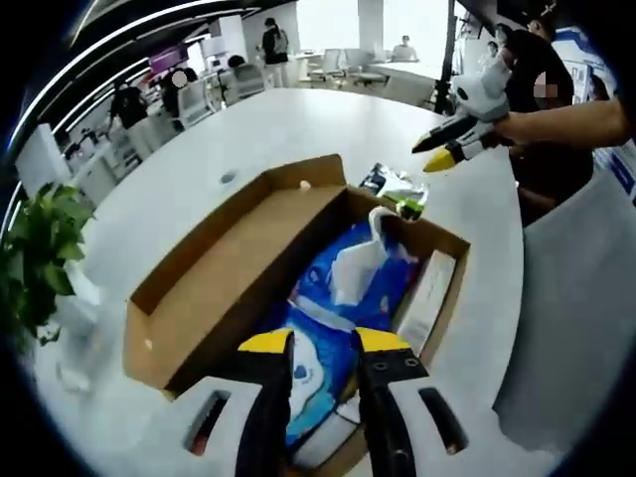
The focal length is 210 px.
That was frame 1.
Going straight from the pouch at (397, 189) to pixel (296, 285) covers 10.1 inches.
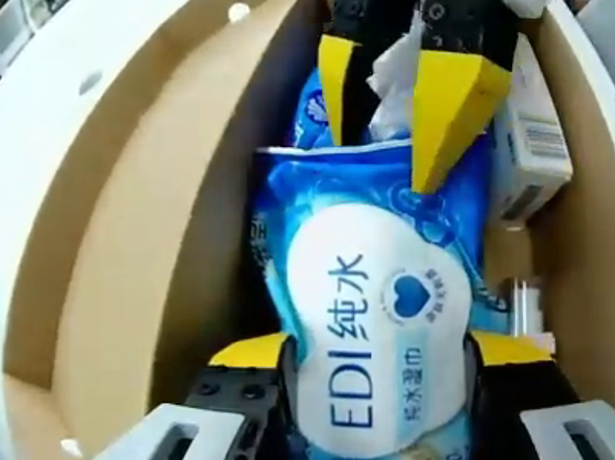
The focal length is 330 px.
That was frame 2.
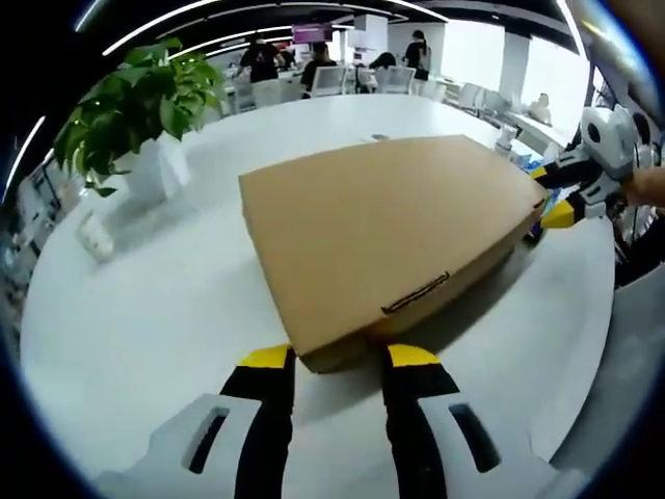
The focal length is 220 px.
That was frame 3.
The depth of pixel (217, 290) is 7.9 inches.
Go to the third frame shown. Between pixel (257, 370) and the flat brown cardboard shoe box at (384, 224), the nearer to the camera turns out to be pixel (257, 370).
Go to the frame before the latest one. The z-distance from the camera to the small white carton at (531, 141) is 4.7 inches.
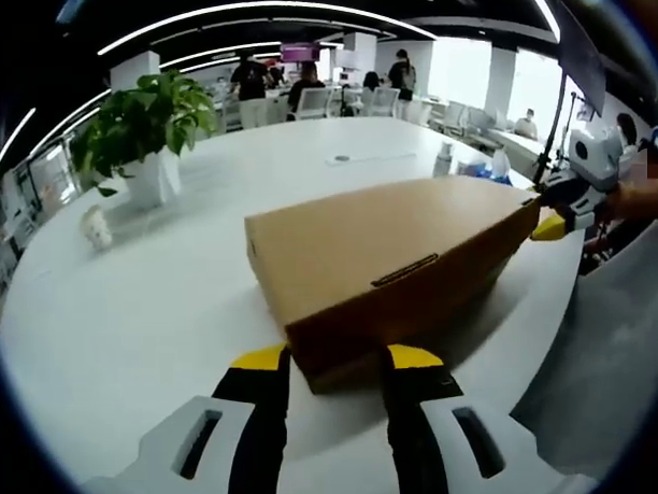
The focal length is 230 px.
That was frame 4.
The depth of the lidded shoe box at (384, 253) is 4.2 inches.
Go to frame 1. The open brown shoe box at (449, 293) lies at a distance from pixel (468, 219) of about 8.3 inches.
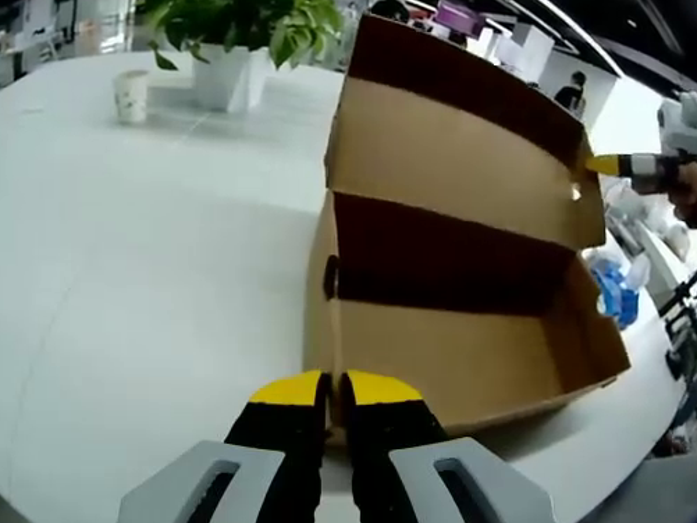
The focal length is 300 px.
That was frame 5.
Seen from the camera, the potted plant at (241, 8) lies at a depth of 11.0 inches.
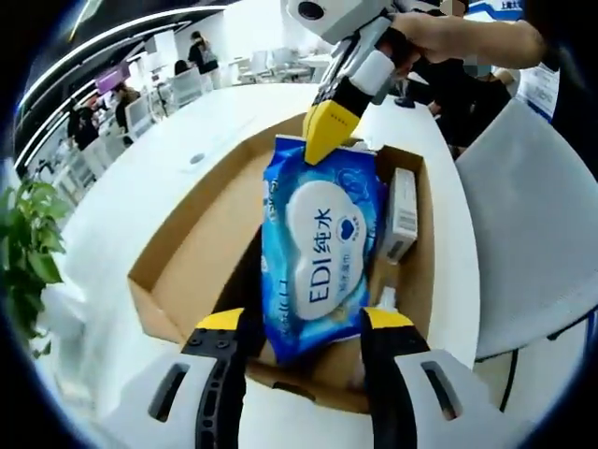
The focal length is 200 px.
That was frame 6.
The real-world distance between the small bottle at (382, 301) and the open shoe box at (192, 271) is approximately 8.7 inches.
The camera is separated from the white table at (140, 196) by 13.5 inches.
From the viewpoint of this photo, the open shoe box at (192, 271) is 8.1 inches away.
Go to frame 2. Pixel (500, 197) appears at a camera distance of 5.9 inches.
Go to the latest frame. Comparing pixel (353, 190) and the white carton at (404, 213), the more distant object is the white carton at (404, 213).
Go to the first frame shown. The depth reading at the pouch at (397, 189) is 14.1 inches.
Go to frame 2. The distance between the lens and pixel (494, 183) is 6.1 inches.
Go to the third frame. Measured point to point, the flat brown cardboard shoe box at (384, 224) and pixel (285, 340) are 5.0 inches apart.
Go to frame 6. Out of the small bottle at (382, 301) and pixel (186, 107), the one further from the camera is pixel (186, 107).
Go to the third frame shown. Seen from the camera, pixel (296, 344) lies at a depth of 3.1 inches.
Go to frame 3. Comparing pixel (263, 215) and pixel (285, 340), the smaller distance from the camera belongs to pixel (263, 215).
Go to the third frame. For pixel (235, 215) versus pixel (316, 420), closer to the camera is pixel (316, 420).
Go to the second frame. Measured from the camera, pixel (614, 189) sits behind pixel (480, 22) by 1.0 inches.
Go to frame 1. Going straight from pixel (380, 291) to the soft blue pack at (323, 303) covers 2.1 inches.
